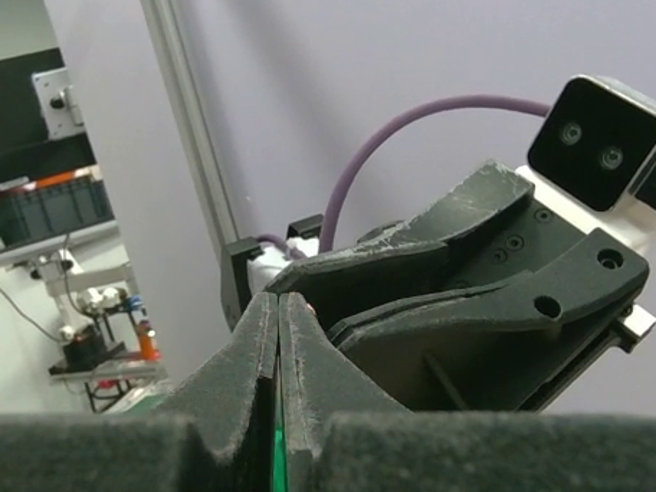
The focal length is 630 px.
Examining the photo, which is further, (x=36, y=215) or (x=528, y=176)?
(x=36, y=215)

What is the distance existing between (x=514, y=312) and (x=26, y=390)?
3.267 metres

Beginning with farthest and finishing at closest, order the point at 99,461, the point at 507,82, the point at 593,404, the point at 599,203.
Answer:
the point at 593,404 → the point at 507,82 → the point at 599,203 → the point at 99,461

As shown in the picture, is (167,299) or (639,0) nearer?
(639,0)

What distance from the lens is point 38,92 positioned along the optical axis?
1.118 meters

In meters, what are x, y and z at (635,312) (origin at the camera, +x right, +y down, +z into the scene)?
(0.102, 0.022, 0.215)

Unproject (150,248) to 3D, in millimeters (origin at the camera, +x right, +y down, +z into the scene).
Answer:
(-294, 4, 1015)

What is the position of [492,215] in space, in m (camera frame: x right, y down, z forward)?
(0.055, -0.011, 0.216)

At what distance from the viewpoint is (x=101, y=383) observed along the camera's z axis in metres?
1.786

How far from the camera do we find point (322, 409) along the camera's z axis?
0.261 ft

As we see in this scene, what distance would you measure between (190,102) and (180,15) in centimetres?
10.6

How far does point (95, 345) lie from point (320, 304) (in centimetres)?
164.3

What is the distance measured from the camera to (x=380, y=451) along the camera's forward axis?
0.033 meters

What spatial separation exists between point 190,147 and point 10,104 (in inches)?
22.60

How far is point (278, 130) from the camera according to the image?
72.7 centimetres

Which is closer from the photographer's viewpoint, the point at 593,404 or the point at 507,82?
the point at 507,82

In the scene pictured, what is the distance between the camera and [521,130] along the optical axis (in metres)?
0.626

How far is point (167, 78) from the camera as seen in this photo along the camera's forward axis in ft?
2.415

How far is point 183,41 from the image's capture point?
0.737 metres

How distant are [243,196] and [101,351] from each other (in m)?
1.106

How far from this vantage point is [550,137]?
0.250 metres

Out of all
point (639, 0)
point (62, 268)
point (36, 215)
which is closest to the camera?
point (639, 0)

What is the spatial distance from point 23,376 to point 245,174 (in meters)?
2.708
